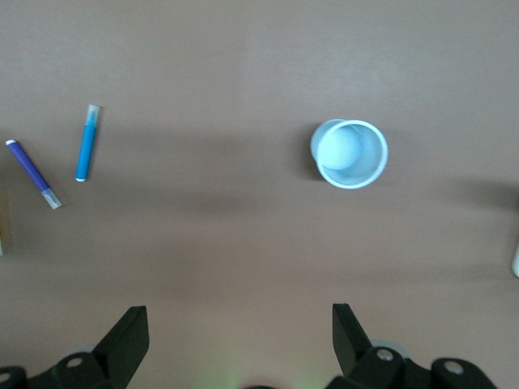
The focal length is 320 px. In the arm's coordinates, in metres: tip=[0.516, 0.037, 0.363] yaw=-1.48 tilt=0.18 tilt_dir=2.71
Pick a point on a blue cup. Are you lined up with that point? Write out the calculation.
Blue cup: pixel (349, 149)
Spot straight below the gripper: (272, 172)
Error right in the picture ≈ 0.120 m
Error up in the picture ≈ 0.039 m
Picture right, in the arm's axes = (cos(yaw), sin(yaw)) = (cos(-1.48), sin(-1.48)) = (0.091, -0.996)
Picture up, in the arm's axes = (-sin(yaw), cos(yaw)) = (0.996, 0.091)
Move = error right * picture right + error up * picture up = 0.120 * (0.091, -0.996) + 0.039 * (0.996, 0.091) = (0.050, -0.116) m
Goal = tip + move = (0.516, 0.037) + (0.050, -0.116) = (0.566, -0.079) m
Distance to move = sqrt(0.050^2 + (-0.116)^2) = 0.126 m
Lined up (within 0.02 m)? 0.126 >= 0.02, so no
